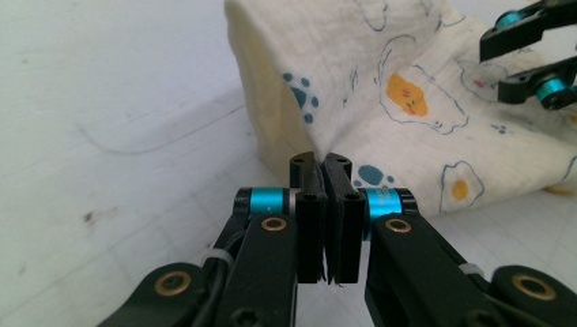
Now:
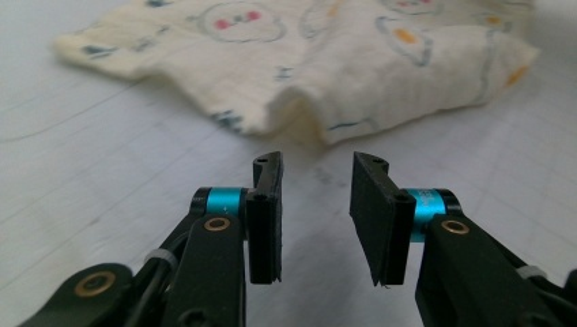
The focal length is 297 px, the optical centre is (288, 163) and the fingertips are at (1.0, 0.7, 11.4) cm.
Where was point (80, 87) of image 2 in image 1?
[189, 107]
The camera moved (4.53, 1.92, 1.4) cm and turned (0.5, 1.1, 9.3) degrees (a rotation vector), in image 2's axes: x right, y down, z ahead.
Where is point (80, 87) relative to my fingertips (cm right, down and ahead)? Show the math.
Same point in image 1: (189, 107)
Lens distortion: small
Corrected for the turn = (189, 107) rotated by (-0.5, -1.1, -9.3) degrees = (175, 127)
Shift in x = 175 - 80 = 95 px
Pixels from centre = 175 - 288 = -113 px
Depth = (focal length * move right - pixels from centre * move ahead) / shift = (297 * 4.53 - (-113) * 1.4) / 95 = (1345.41 - (-158.2)) / 95 = 1503.61 / 95 = 15.8 cm
Right of the camera ≈ -11.2 cm
Down from the camera ≈ -4.1 cm
From the fingertips = (right, down, depth) - fingertips = (-11.2, -4.1, 15.8) - (1.0, 0.7, 11.4) = (-12.2, -4.8, 4.4) cm
Between the fingers? no
